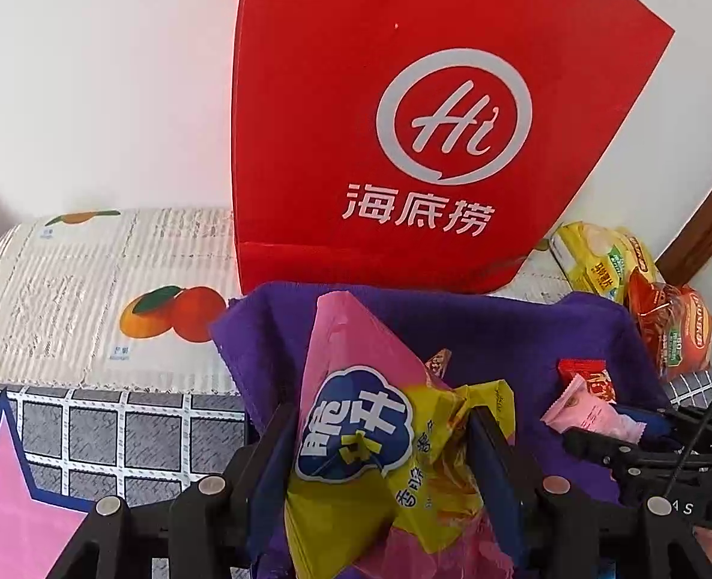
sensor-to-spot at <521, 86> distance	15.4 cm
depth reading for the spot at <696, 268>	45.7 cm
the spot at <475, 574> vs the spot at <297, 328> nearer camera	The spot at <475, 574>
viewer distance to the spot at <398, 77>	15.2 cm
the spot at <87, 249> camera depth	26.2 cm
